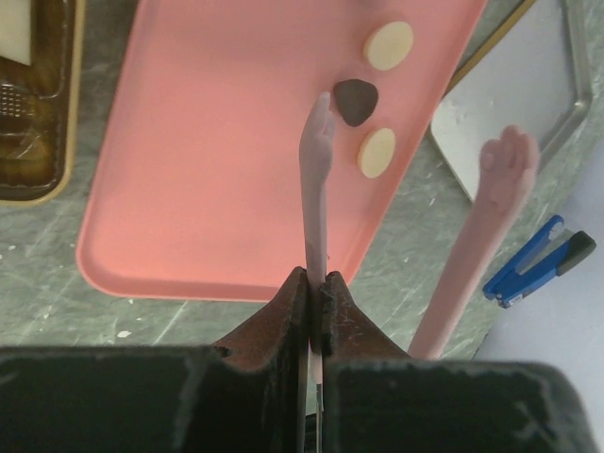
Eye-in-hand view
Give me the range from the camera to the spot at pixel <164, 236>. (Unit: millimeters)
about 281 mm
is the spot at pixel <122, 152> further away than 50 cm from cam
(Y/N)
N
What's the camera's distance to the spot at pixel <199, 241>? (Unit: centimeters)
about 29.6 cm
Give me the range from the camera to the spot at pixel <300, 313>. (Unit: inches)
about 4.0 in
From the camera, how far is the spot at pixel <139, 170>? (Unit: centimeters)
about 25.3 cm
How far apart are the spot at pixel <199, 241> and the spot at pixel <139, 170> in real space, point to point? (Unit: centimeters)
about 6.6 cm
